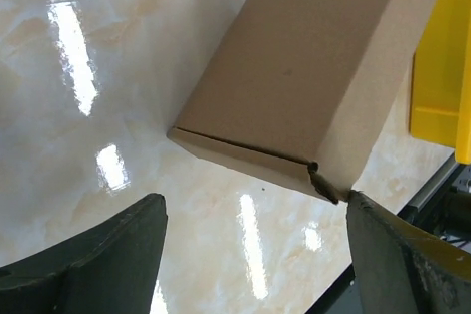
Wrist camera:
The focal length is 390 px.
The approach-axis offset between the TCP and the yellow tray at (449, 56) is 205 millimetres.
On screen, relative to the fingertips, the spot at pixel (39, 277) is lower.
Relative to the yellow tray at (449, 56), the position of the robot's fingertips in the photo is lower.
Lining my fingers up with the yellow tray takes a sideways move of 170 millimetres to the right.
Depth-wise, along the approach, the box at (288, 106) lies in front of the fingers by 29 millimetres.
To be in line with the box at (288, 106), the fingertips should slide 13 millimetres to the right.
